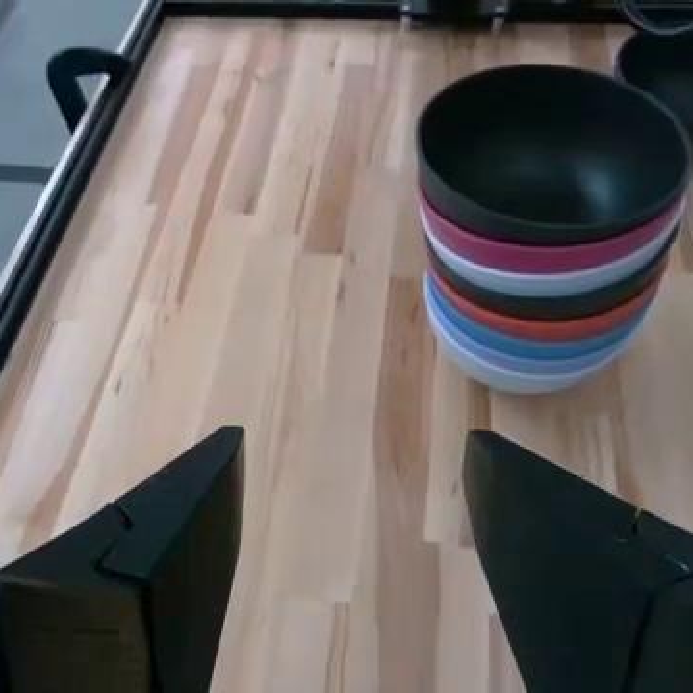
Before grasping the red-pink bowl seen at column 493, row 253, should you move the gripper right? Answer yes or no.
yes
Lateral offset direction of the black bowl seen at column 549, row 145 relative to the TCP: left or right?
right
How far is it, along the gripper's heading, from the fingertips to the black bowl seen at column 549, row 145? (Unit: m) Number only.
0.335
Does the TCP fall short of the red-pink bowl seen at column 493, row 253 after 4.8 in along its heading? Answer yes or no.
yes
